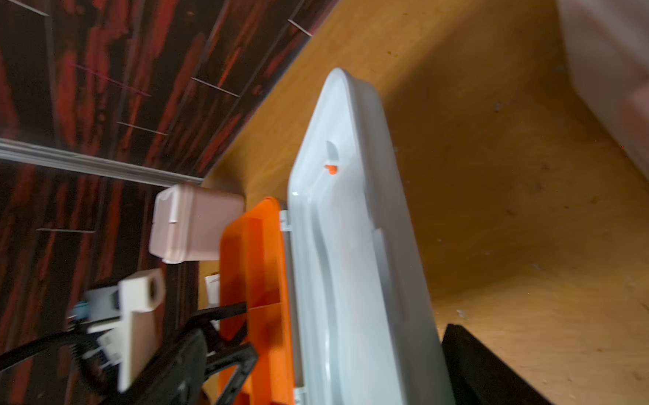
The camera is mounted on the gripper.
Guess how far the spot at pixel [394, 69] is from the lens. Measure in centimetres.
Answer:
Maybe 33.0 cm.
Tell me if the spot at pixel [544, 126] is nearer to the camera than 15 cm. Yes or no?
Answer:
no
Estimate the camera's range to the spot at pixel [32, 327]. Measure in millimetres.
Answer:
It's roughly 568 mm from the lens.
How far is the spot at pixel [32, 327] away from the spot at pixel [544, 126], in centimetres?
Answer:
The distance is about 99.8 cm.
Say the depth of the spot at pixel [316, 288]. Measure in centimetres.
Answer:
About 21.7 cm from the camera.
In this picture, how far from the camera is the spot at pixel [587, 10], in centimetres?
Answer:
Looks like 11.0 cm.
